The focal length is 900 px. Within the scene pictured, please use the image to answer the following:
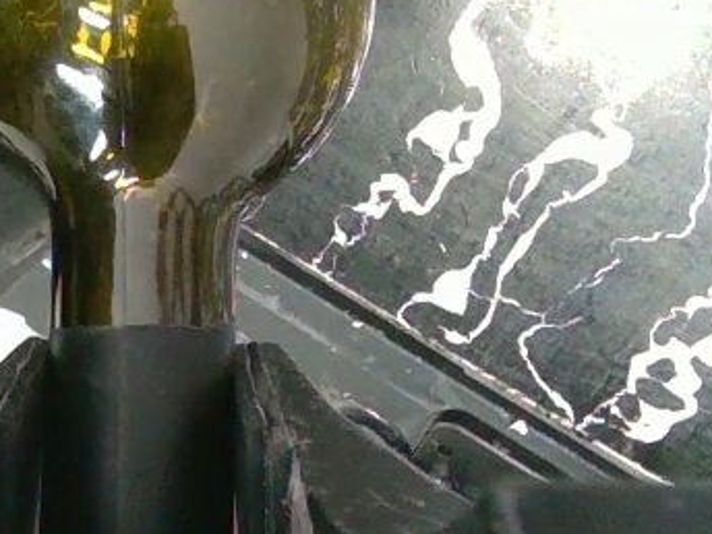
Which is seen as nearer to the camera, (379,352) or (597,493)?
(597,493)

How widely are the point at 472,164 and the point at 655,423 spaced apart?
112mm

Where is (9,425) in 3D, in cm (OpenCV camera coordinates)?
(-4.2, 2.0, 10.5)

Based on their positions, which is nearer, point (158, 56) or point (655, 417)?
point (158, 56)

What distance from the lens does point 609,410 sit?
33.9 cm

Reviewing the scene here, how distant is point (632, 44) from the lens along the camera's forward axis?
27.4 centimetres

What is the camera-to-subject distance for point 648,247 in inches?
11.94

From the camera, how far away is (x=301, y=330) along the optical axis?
379mm

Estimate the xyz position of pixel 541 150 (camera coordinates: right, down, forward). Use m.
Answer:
(0.057, -0.037, 0.299)

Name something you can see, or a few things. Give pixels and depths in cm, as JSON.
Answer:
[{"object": "wine bottle", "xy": [145, 15], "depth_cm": 11.4}]

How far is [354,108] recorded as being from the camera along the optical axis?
0.317 metres

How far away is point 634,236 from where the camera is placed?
0.304m

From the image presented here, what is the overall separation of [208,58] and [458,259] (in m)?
0.222

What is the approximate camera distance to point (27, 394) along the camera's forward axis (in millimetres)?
117

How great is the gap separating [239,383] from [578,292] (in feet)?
0.707

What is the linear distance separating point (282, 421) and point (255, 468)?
0.011 meters

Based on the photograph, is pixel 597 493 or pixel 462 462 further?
pixel 462 462

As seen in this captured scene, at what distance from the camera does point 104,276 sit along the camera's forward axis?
0.122m
